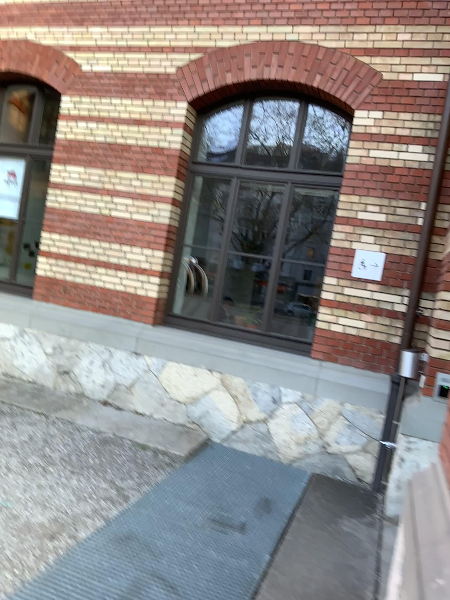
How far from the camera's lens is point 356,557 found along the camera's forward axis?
3.09 m

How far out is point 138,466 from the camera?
4008 millimetres

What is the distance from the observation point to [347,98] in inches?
184

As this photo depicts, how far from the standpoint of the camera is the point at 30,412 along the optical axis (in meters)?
4.67

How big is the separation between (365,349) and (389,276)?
690 millimetres

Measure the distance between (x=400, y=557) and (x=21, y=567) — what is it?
74.4 inches

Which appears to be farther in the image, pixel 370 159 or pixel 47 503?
pixel 370 159

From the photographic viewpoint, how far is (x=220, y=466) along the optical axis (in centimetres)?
433

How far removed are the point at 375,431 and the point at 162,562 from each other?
234 cm

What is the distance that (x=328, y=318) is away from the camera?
464cm

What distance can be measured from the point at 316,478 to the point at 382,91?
3510mm

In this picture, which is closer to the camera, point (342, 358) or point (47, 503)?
point (47, 503)

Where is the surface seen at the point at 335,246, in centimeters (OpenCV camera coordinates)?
(103, -44, 464)

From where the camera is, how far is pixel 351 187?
15.1 ft

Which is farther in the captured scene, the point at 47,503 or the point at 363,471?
the point at 363,471

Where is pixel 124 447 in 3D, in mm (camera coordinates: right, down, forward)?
(-862, 1330, 4293)

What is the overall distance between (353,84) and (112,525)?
4174mm

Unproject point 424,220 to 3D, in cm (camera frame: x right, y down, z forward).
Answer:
(175, -64, 436)

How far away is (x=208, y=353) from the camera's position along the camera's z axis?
493cm

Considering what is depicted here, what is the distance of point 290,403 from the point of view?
463cm

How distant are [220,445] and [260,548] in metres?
1.78
